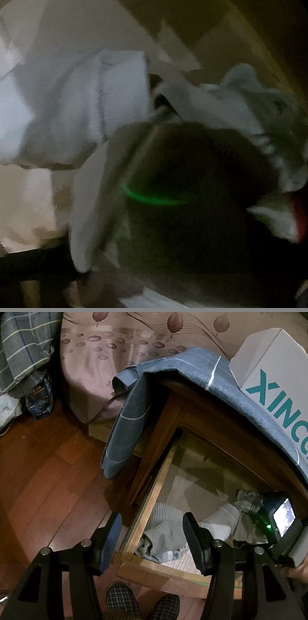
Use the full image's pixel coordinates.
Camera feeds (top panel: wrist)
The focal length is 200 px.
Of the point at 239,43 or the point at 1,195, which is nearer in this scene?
the point at 1,195

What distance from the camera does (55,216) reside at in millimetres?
125

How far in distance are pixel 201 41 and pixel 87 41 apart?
91 mm

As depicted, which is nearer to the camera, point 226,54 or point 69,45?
point 69,45

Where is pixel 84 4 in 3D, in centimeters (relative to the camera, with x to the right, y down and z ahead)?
(-5.9, -12.1, 11.8)

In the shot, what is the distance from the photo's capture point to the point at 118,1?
124 mm

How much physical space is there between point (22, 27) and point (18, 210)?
0.471ft

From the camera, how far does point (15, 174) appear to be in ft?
0.383

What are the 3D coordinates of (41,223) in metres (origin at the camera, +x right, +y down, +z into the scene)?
(-0.085, 0.052, 0.122)

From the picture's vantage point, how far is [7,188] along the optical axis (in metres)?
0.115

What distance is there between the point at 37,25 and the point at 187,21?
12.4cm

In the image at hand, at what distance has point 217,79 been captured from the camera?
145 mm

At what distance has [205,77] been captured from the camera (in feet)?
0.471

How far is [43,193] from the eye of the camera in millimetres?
122

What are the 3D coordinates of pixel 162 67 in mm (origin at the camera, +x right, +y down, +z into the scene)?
(6, -64, 136)

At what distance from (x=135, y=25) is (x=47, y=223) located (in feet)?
0.533

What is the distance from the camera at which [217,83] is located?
146mm

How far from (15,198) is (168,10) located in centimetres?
19.1

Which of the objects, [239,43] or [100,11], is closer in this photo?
[100,11]

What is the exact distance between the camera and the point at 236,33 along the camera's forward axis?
14.5cm

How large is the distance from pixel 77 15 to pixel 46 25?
2.7 cm
